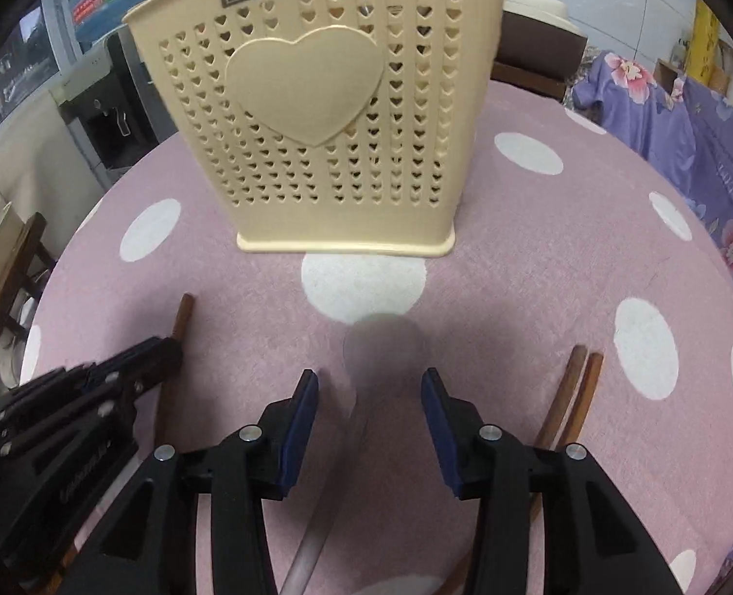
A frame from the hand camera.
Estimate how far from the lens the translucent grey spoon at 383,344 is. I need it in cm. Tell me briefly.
Depth: 13.6cm.
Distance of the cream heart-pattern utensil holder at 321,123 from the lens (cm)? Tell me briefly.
Its depth is about 9.8cm.
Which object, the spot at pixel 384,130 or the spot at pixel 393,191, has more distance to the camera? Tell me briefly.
The spot at pixel 393,191 is further away.
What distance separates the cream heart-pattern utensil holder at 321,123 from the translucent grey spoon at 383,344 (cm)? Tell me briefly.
About 9.8cm, straight-line.
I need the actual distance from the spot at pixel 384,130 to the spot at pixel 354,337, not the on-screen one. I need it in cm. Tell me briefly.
That's roughly 9.2cm.
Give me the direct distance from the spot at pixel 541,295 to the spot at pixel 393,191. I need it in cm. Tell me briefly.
About 9.7cm, straight-line.
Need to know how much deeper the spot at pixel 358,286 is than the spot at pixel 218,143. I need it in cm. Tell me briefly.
Around 4.8cm, I think.
